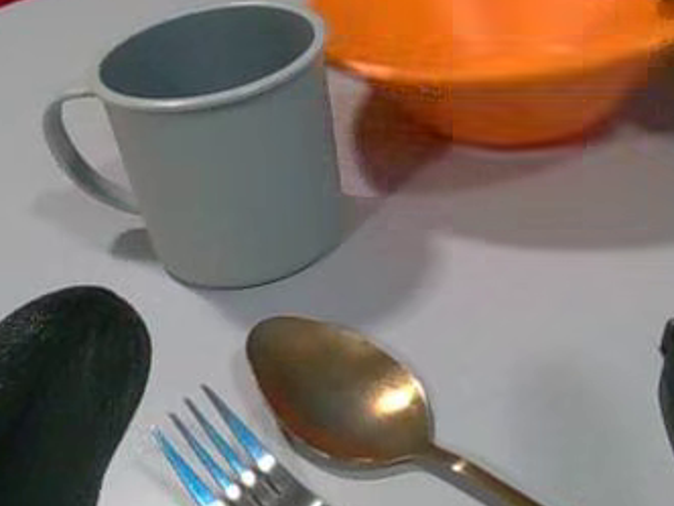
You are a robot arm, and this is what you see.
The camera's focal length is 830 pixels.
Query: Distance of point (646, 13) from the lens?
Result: Depth: 36.9 centimeters.
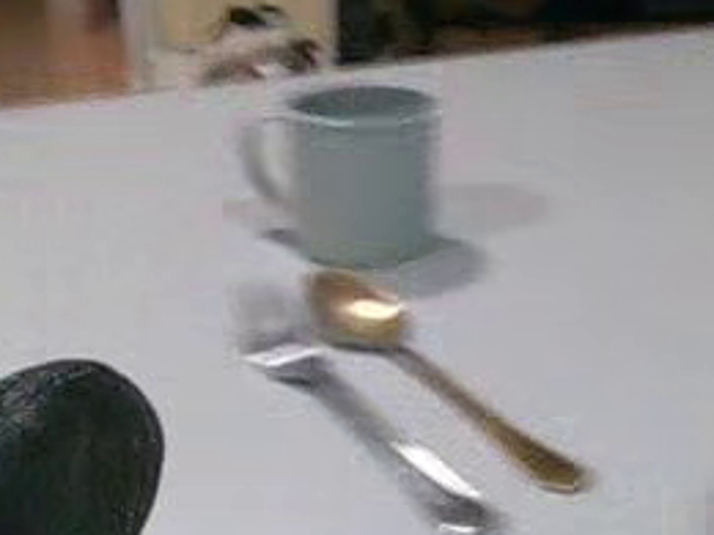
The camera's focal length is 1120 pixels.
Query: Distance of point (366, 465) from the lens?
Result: Depth: 38.3 centimeters.
